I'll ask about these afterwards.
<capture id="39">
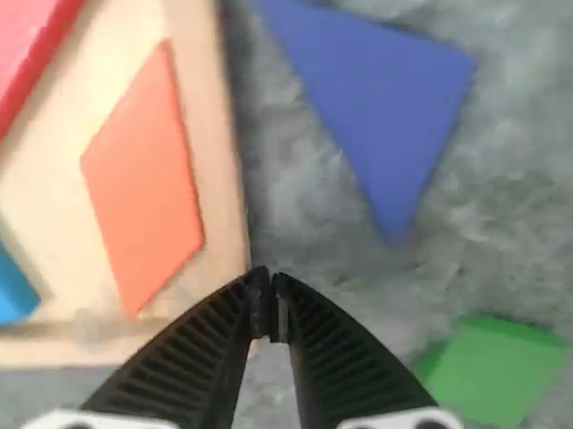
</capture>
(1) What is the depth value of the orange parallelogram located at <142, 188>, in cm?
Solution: Approximately 11.6 centimetres.
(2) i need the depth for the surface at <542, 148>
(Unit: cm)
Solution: Approximately 11.0 centimetres.
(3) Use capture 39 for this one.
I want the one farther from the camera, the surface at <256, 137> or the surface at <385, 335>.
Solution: The surface at <385, 335>.
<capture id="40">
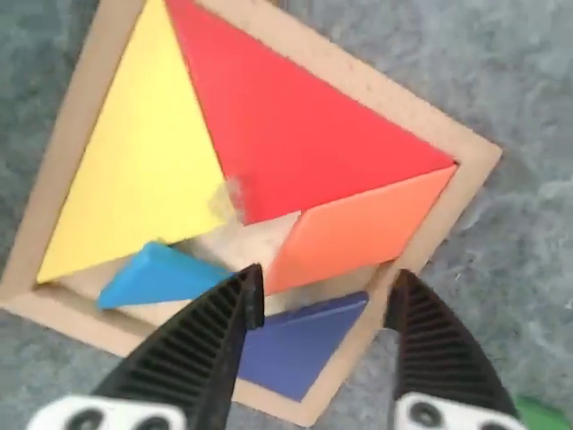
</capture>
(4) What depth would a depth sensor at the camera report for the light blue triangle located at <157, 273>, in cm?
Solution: Approximately 13.7 centimetres.
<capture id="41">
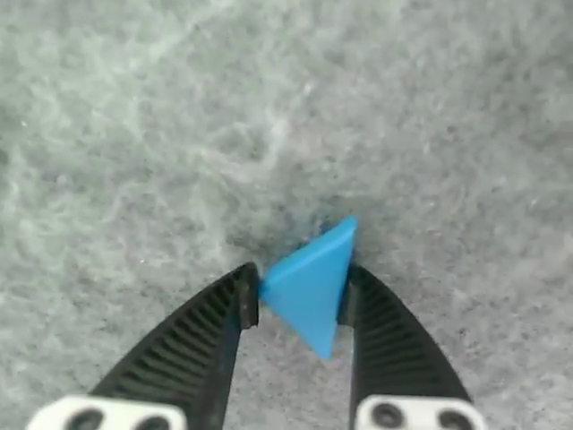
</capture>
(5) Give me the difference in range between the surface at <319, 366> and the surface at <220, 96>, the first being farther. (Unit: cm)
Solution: Approximately 3.9 centimetres.
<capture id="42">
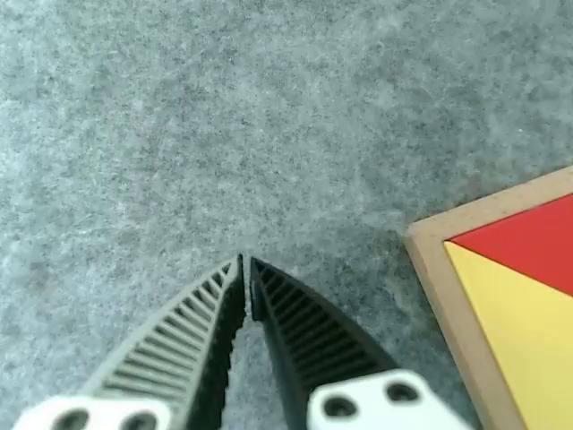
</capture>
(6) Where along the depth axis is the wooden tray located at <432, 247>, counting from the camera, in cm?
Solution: Approximately 13.0 centimetres.
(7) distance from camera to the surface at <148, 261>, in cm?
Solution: Approximately 13.3 centimetres.
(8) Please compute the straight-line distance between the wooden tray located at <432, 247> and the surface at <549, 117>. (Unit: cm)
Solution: Approximately 6.4 centimetres.
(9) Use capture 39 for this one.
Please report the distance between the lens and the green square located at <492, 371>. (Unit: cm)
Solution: Approximately 13.5 centimetres.
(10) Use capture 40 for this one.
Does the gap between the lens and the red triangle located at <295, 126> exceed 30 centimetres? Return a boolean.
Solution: False
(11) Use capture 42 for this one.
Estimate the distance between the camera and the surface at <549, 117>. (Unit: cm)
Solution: Approximately 14.2 centimetres.
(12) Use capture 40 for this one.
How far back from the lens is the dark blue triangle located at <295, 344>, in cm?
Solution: Approximately 15.5 centimetres.
